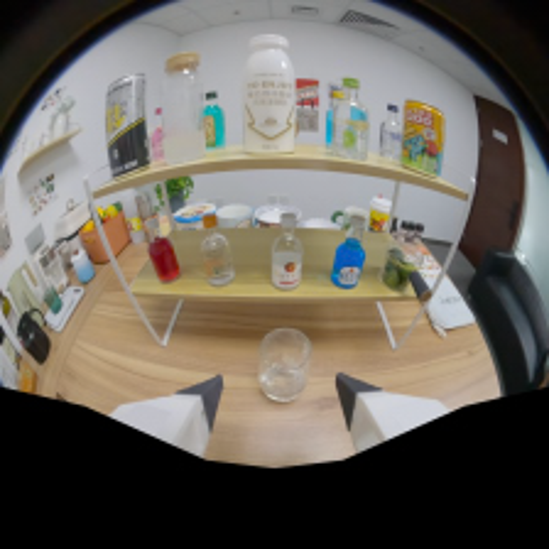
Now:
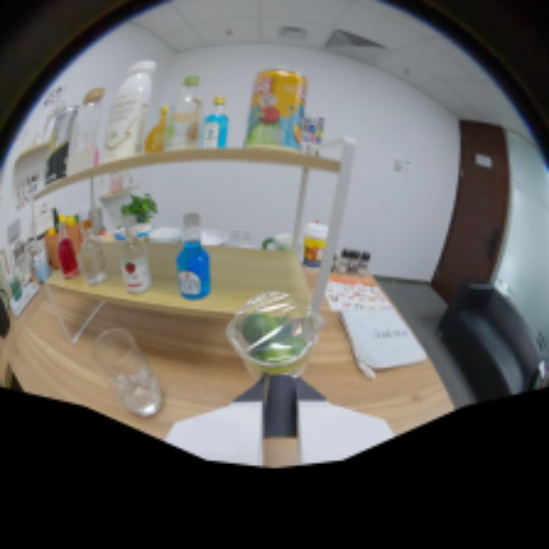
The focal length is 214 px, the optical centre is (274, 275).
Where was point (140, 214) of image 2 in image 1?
[178, 191]
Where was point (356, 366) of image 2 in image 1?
[432, 327]
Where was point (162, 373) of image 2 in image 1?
[287, 355]
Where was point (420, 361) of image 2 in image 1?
[471, 323]
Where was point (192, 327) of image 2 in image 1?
[297, 305]
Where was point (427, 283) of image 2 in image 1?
[455, 244]
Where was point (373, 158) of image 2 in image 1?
[400, 123]
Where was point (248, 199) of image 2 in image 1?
hidden
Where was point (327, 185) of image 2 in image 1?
hidden
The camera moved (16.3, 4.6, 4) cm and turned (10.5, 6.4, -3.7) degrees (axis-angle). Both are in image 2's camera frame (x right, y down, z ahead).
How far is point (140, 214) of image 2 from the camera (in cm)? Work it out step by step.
Same point in image 1: (178, 191)
Lens distortion: too large to triangulate
Depth ~ 123.3 cm
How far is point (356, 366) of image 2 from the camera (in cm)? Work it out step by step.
Same point in image 1: (432, 327)
Lens distortion: too large to triangulate
Depth ~ 36.8 cm
